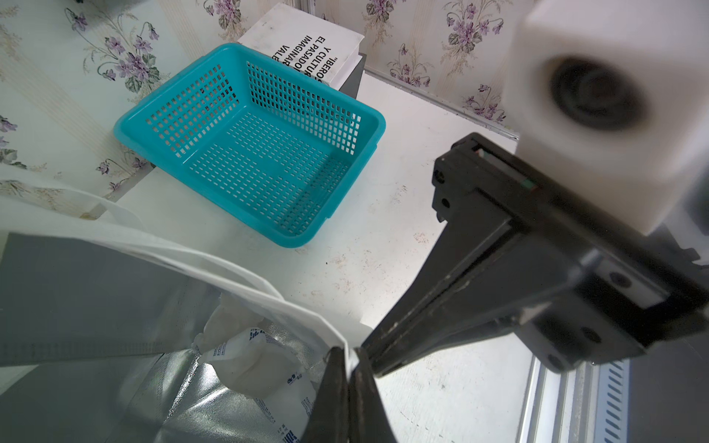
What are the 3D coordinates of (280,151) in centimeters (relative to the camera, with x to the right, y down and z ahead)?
(-13.8, -12.3, 49.1)

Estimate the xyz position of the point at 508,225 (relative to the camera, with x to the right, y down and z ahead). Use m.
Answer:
(0.060, 0.002, 0.094)

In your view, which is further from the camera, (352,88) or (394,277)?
(352,88)

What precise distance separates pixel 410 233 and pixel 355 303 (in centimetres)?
14.9

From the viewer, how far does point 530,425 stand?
33.3 centimetres

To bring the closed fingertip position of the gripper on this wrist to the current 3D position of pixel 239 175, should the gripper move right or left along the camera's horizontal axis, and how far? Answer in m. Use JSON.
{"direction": "left", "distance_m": 0.207}

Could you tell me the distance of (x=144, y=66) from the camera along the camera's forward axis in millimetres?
425

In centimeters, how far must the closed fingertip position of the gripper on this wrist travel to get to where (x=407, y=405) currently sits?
31.0

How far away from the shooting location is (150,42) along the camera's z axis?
42.0 centimetres

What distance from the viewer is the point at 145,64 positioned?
1.393ft

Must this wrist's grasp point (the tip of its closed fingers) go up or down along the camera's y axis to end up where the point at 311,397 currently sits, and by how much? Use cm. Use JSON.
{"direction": "down", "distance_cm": 15.6}

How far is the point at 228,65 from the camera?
475 millimetres

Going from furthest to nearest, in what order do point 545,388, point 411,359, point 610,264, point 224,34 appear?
1. point 224,34
2. point 545,388
3. point 411,359
4. point 610,264

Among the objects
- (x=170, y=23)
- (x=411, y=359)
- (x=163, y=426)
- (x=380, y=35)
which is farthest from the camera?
(x=380, y=35)

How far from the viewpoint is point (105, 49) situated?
0.37 meters

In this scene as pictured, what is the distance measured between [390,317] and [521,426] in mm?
383

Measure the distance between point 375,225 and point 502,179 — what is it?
0.34m

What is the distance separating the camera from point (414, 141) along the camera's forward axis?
1.736 feet

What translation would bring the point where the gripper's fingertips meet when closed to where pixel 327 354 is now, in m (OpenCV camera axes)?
(-0.009, -0.001, 0.001)

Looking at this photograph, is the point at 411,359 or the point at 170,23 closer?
the point at 411,359

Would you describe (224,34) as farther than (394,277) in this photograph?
Yes

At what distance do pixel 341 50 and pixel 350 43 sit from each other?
2.8cm

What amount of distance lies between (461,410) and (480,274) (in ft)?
1.13

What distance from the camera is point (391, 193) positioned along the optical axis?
47.0 centimetres

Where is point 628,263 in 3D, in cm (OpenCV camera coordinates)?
(8.7, 1.3, 7.8)

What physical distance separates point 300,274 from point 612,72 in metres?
0.39

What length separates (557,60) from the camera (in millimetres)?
52
